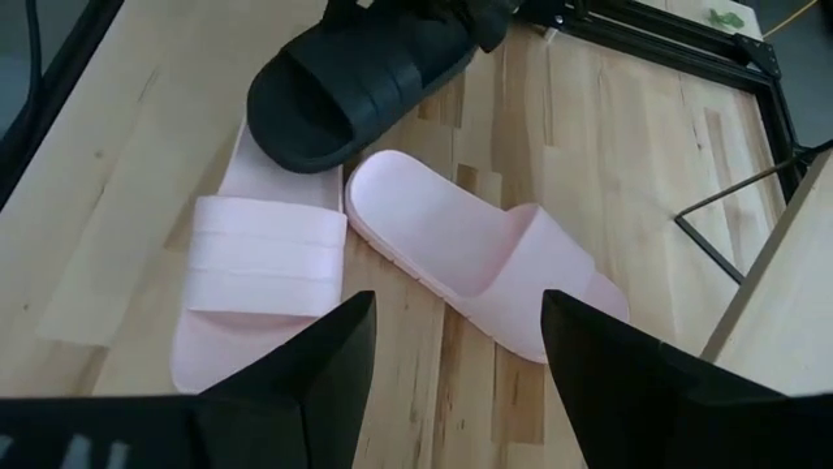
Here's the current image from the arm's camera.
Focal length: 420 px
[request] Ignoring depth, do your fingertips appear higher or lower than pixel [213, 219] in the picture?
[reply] Lower.
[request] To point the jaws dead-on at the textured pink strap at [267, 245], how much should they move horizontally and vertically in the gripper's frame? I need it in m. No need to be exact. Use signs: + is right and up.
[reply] [-0.11, -0.04]
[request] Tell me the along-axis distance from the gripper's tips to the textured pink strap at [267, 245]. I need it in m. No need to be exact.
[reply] 0.15
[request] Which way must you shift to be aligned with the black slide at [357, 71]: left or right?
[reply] left
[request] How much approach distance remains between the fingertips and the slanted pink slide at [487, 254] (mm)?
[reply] 200
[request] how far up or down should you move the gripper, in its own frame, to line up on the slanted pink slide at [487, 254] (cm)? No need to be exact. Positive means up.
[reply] -7
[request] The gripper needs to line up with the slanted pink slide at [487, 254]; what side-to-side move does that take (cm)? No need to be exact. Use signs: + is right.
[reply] 4
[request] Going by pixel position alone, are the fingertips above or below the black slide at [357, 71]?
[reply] Below.
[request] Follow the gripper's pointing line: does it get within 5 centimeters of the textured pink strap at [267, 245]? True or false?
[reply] False.
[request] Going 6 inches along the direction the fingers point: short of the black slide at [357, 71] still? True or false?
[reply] True.
